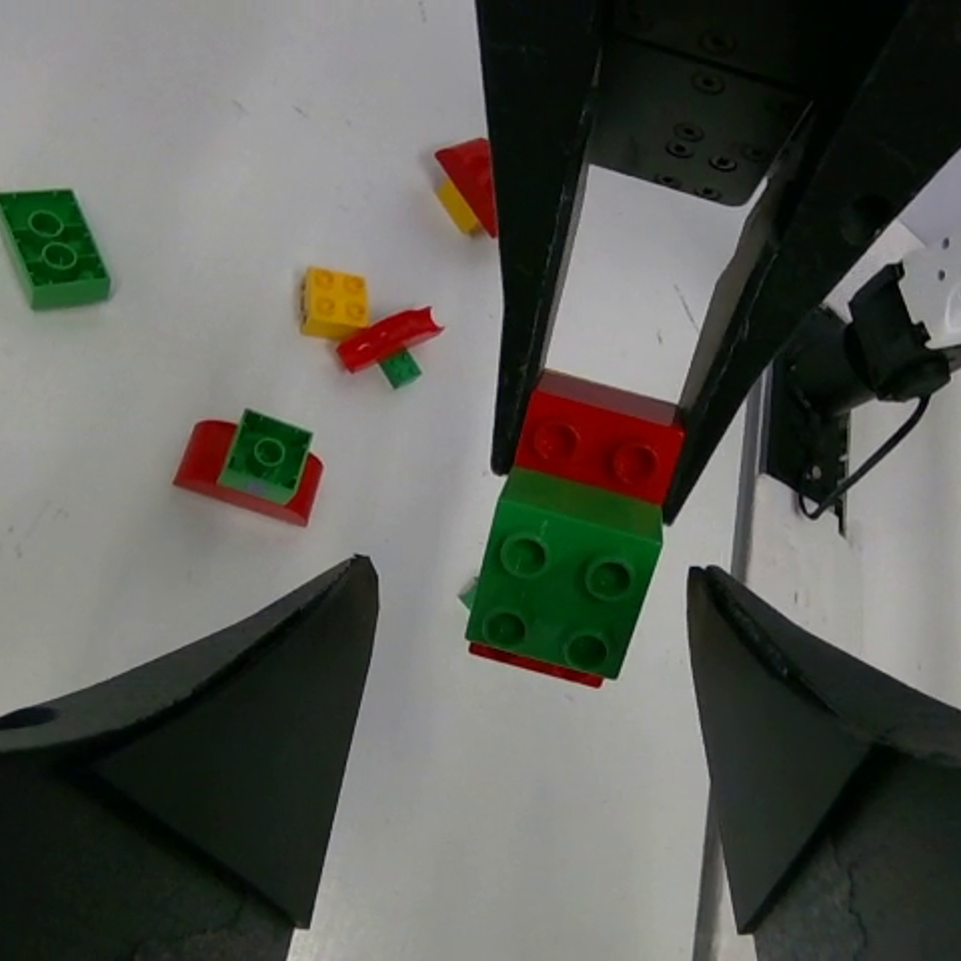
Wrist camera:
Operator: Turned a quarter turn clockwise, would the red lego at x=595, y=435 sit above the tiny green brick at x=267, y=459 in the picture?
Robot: no
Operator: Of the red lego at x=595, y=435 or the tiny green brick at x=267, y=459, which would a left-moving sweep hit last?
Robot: the tiny green brick
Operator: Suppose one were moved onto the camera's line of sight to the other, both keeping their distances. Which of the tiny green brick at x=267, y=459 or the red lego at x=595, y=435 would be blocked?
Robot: the tiny green brick
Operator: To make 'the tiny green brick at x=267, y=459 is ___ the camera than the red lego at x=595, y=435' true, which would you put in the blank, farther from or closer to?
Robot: farther from
